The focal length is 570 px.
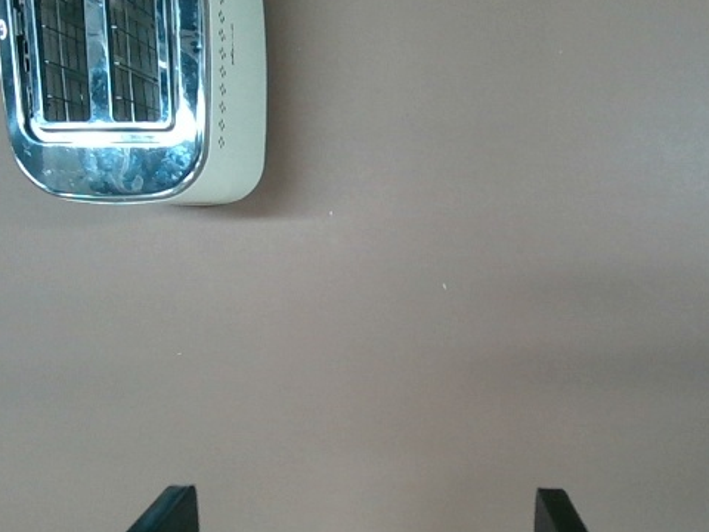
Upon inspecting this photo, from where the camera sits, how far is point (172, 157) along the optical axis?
1.435 feet

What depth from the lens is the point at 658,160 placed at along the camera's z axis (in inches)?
22.02

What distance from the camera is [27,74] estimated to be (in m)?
0.448

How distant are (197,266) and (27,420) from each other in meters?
0.274

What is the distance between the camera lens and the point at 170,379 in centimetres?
64.6

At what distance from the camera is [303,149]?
603mm

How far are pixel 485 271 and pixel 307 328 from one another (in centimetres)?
19.9

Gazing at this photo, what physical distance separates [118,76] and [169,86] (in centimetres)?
4.7

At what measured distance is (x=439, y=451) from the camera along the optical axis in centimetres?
61.6

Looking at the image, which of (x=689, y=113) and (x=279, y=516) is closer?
(x=689, y=113)

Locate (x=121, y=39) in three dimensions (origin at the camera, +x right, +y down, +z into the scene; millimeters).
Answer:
(-173, -169, 456)

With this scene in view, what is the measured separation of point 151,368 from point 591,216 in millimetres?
501

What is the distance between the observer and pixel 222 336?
0.634 metres

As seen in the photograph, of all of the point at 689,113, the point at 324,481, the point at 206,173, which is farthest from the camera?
the point at 324,481

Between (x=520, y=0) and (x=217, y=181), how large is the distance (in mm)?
341

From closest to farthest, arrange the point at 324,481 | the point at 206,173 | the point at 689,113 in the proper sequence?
the point at 206,173, the point at 689,113, the point at 324,481

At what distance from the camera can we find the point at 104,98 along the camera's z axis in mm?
445

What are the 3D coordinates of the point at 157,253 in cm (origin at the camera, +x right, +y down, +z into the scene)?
(-21.0, -1.2, 63.3)

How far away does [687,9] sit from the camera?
0.543 metres

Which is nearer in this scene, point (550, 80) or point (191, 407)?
point (550, 80)

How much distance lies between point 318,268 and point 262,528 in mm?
310

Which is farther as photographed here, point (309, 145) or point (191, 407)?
point (191, 407)

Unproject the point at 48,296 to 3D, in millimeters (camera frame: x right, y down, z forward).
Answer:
(-335, 35, 653)
